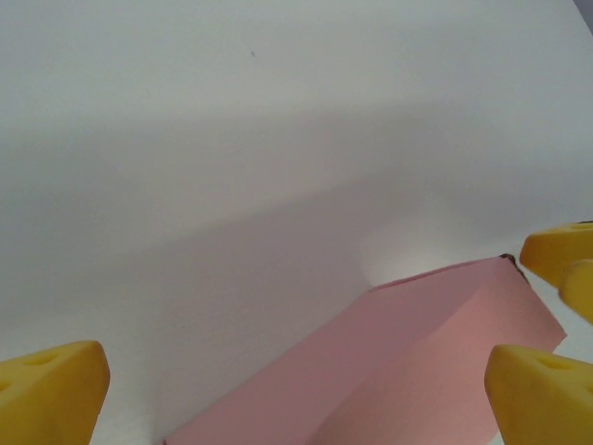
Estimate the distance between the camera and the box at (x=397, y=368).
=> 137 mm
Estimate the distance between the camera and point (x=313, y=76).
=> 289 mm
Estimate the distance between the camera and point (x=24, y=368).
=> 76 mm
Estimate the distance between the camera and point (x=280, y=13).
=> 294 mm
